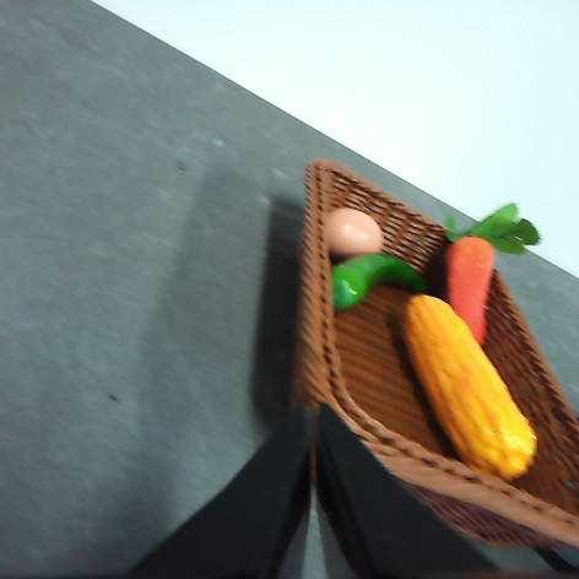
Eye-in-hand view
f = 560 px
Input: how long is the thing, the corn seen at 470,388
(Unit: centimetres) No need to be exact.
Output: Approximately 13 centimetres
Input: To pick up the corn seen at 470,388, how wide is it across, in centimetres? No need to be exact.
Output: Approximately 4 centimetres
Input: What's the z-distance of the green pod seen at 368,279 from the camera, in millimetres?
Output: Approximately 394 millimetres
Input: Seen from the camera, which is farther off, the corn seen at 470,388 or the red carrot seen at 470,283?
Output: The red carrot
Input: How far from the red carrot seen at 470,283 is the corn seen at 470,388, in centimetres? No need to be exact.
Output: Approximately 13 centimetres
